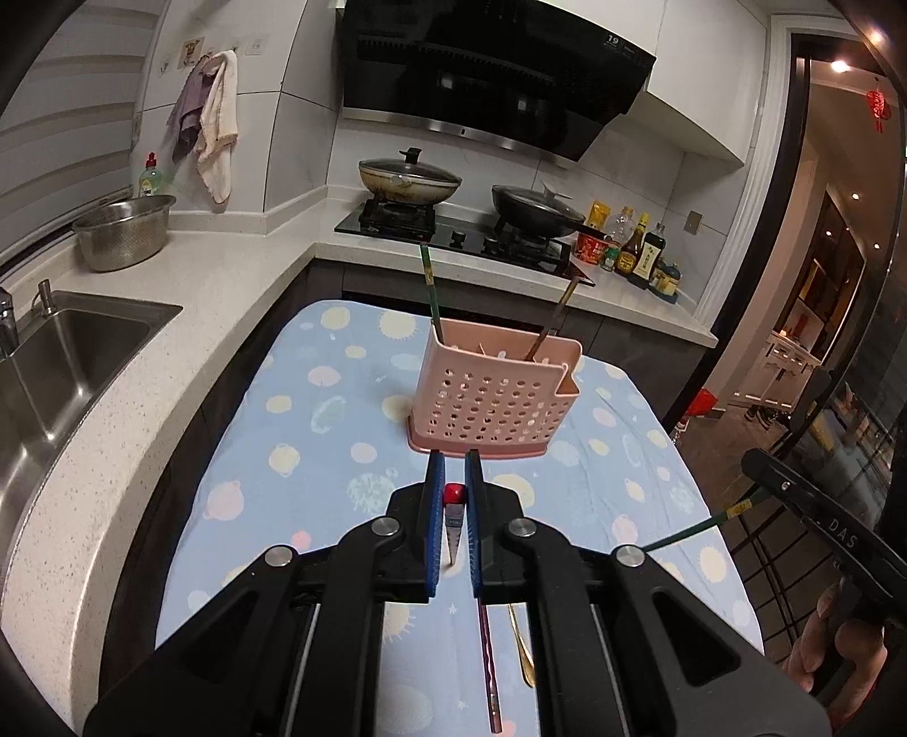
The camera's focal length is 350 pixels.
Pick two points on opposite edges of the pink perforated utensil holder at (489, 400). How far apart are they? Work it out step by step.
True size ≈ 15.5 cm
Edges: (485, 457), (506, 328)
Size in the image = √((506 − 485)² + (457 − 328)²) = 131 px
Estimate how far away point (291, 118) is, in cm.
62.6
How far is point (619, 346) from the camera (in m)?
0.981
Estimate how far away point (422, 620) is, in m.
0.237
